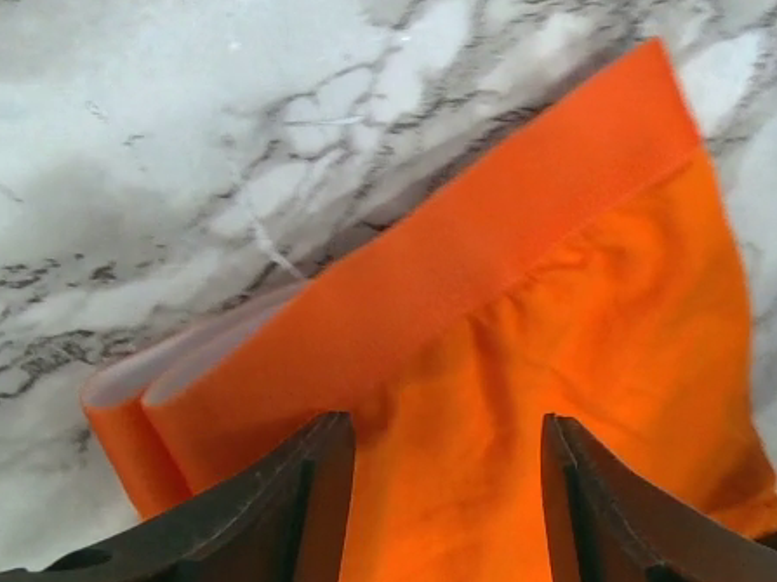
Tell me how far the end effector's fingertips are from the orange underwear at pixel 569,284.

58 mm

